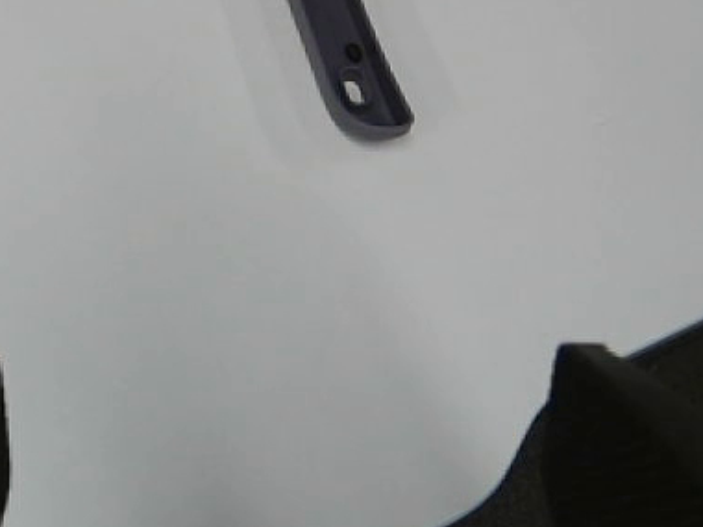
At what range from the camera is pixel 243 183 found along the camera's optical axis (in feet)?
1.25

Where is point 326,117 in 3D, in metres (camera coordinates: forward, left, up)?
(0.394, 0.011, 0.064)

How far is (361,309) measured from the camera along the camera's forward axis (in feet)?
1.18

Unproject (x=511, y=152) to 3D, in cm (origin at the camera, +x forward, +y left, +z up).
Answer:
(38.8, -6.7, 4.7)

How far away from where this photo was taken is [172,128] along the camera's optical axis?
1.279 ft

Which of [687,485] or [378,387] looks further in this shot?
[378,387]

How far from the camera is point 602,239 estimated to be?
0.37m

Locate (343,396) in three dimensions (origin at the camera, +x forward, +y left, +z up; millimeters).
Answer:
(346, 3, -49)

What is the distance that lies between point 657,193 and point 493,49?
0.311 ft

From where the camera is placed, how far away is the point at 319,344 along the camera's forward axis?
35.4cm

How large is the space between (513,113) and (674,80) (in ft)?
0.23

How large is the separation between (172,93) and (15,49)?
3.11 inches

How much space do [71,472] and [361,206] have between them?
0.497 feet

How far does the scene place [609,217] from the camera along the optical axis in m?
0.38

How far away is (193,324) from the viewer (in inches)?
14.02

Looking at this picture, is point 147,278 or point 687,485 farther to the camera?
point 147,278

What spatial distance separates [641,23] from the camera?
1.371ft

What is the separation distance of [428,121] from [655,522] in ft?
1.01

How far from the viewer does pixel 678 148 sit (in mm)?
390
